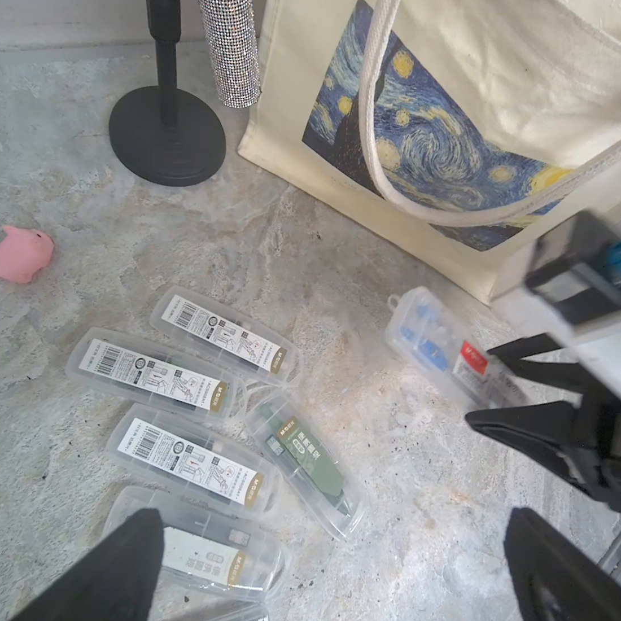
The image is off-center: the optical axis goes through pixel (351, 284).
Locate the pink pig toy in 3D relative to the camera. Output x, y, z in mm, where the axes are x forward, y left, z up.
[297, 249, 37]

